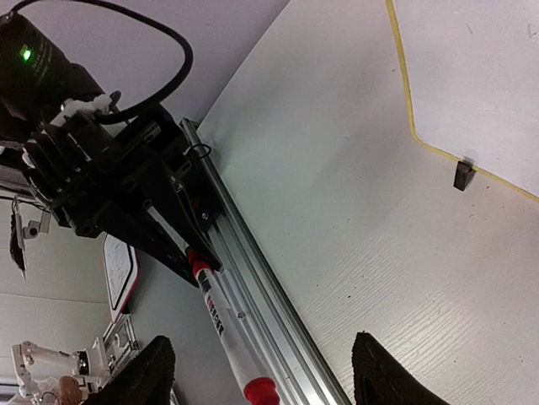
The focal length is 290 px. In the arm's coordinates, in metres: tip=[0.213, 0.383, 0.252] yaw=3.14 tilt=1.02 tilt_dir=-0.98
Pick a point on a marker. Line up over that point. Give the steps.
Marker: pixel (253, 379)
Going straight down, the gripper lands at: (269, 348)
Gap right in the picture: about 0.004 m
Gap up in the picture: about -0.009 m
Picture right, in the arm's axes = (cos(yaw), sin(yaw)) = (cos(3.14), sin(3.14)) = (-1.000, 0.002)
Picture up, in the arm's axes = (-sin(yaw), cos(yaw)) = (-0.002, -1.000)
Move = gap right * picture right + gap up * picture up = 0.004 * (-1.000, 0.002) + (-0.009) * (-0.002, -1.000) = (-0.004, 0.009) m
New position = tip + move = (0.213, 0.383) + (-0.004, 0.009) = (0.209, 0.392) m
Length of the move = sqrt((-0.004)^2 + 0.009^2) = 0.010 m
Lined up to begin with (within 0.02 m)? 0.010 < 0.02, so yes
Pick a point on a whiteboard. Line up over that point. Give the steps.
Whiteboard: pixel (472, 51)
Going straight down, the gripper lands at: (269, 348)
Gap right in the picture: about 0.108 m
Gap up in the picture: about 0.164 m
Picture right, in the arm's axes = (cos(yaw), sin(yaw)) = (cos(3.14), sin(3.14)) = (-1.000, 0.002)
Picture up, in the arm's axes = (-sin(yaw), cos(yaw)) = (-0.002, -1.000)
Move = gap right * picture right + gap up * picture up = 0.108 * (-1.000, 0.002) + 0.164 * (-0.002, -1.000) = (-0.108, -0.164) m
New position = tip + move = (0.213, 0.383) + (-0.108, -0.164) = (0.105, 0.219) m
Length of the move = sqrt((-0.108)^2 + (-0.164)^2) = 0.196 m
Lined up to begin with (within 0.02 m)? 0.196 >= 0.02, so no
